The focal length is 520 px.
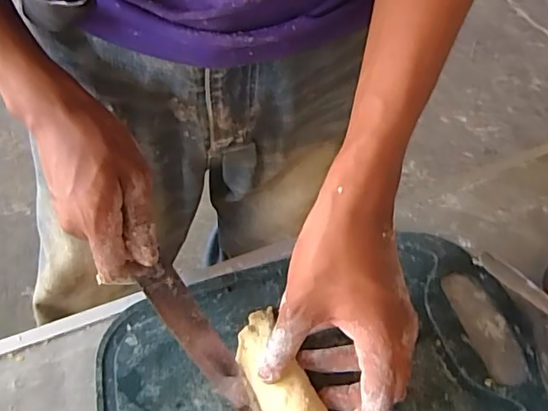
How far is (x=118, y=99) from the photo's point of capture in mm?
392

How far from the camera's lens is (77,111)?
0.337 metres

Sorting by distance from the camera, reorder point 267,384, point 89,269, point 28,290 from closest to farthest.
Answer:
point 267,384 → point 89,269 → point 28,290

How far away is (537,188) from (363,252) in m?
0.250

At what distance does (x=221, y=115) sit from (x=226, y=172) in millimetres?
109

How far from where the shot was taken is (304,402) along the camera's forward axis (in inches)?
12.93

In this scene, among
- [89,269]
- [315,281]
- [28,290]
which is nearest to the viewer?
[315,281]

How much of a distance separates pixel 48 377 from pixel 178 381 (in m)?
0.090

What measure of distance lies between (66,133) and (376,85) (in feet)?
0.666

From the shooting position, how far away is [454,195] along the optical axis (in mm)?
460

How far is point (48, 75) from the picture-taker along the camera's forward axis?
1.092 feet

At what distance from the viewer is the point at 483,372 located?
368mm

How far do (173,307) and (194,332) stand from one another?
23mm

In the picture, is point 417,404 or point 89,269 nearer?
point 417,404

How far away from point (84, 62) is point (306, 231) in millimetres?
210

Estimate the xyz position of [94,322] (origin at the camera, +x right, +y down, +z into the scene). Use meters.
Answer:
(-0.131, 0.086, 0.372)

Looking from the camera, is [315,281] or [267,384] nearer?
[315,281]

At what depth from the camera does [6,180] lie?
4.160 feet

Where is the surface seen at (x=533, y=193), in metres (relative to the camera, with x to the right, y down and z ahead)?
(0.225, -0.011, 0.463)

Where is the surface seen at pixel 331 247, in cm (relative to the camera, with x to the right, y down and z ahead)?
(3.2, 2.4, 29.5)

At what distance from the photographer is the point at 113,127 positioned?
34.9 centimetres

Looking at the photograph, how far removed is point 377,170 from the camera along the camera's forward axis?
297mm
